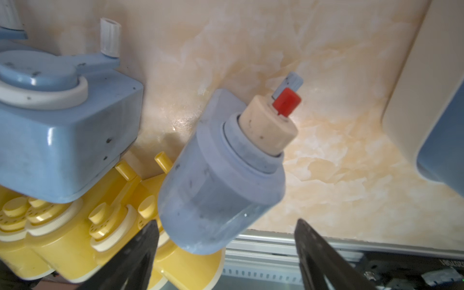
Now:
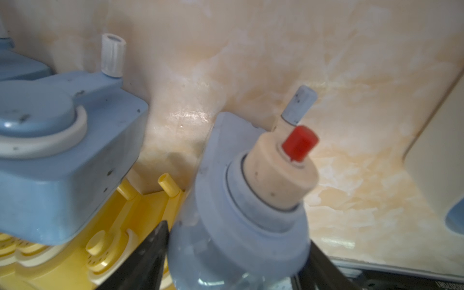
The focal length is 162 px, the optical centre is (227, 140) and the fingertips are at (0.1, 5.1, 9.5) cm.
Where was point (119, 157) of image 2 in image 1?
[117, 128]
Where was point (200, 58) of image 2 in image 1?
[186, 38]
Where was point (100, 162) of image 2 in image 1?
[100, 124]
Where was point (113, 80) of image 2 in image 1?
[111, 59]
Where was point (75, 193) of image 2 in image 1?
[78, 148]
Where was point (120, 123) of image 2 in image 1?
[117, 95]
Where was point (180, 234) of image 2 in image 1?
[176, 176]
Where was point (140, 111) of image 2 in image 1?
[136, 89]
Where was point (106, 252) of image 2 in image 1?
[106, 220]
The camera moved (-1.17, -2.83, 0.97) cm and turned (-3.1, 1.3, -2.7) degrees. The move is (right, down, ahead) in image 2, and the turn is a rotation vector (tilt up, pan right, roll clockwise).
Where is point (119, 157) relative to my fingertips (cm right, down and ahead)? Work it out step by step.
Match in image 1: (117, 128)
Lens distortion: small
Without the rotation = (117, 128) rotated by (3.1, -1.3, 2.7) degrees = (112, 113)
Shift in y = 113 - 157 = -44 px
Pixels from centre = 113 - 140 = -27 px
Depth = (focal length * move down - pixels from centre * move ahead) / shift = (162 * (-2.83) - (-27) * 0.97) / (-44) = (-458.46 - (-26.19)) / (-44) = -432.27 / (-44) = 9.8 cm
Right of the camera = (x - centre x) * depth / focal length = (119 - 227) * 9.8 / 162 = -6.5 cm
Down from the camera = (y - centre y) * depth / focal length = (157 - 140) * 9.8 / 162 = 1.0 cm
From the fingertips = (right, down, depth) - fingertips = (-6.5, 1.0, 9.8) - (0.1, 5.1, 9.5) = (-6.6, -4.1, 0.3) cm
If I closed now, would that point be between the fingertips? no
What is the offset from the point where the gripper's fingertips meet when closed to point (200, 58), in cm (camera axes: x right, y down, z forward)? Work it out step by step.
Match in image 1: (186, 38)
Lens distortion: small
Without the rotation = (186, 38) rotated by (3.1, -1.3, 2.7) degrees = (186, 23)
Shift in y = 23 - 58 = -35 px
Pixels from centre = 23 - 140 = -117 px
Depth = (focal length * move down - pixels from centre * move ahead) / shift = (162 * (-2.83) - (-117) * 0.97) / (-35) = (-458.46 - (-113.49)) / (-35) = -344.97 / (-35) = 9.9 cm
Right of the camera: about -1.6 cm
Down from the camera: about -4.6 cm
From the fingertips = (right, down, depth) - fingertips = (-1.6, -4.6, 9.9) - (0.1, 5.1, 9.5) = (-1.7, -9.7, 0.4) cm
If I closed now, would that point be between the fingertips? no
